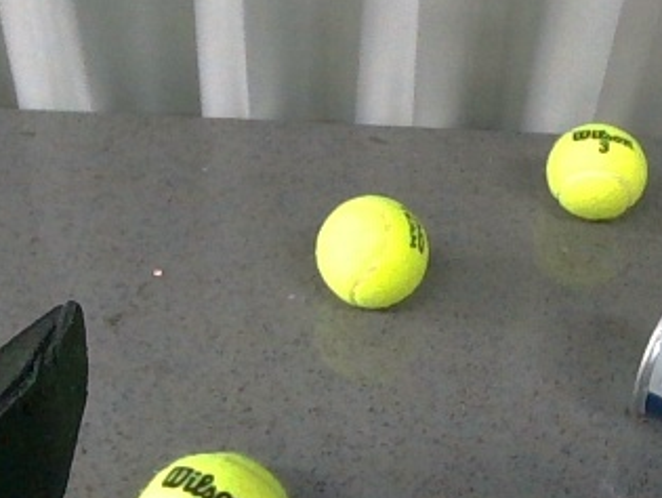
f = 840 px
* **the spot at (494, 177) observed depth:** 64.7 cm
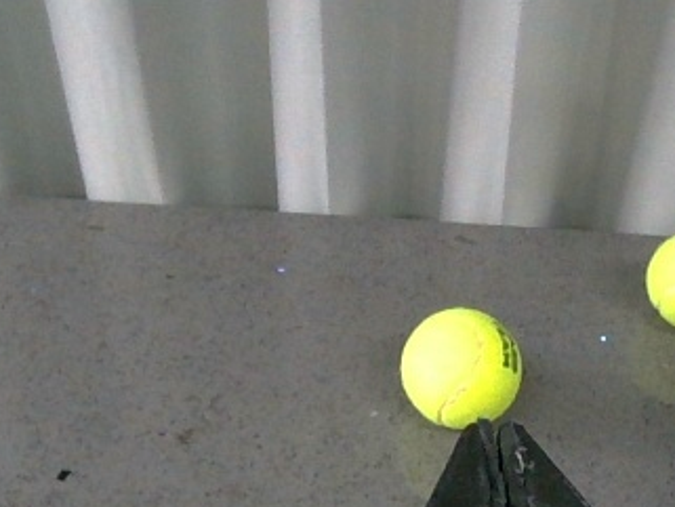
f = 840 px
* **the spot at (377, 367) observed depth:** 51.5 cm
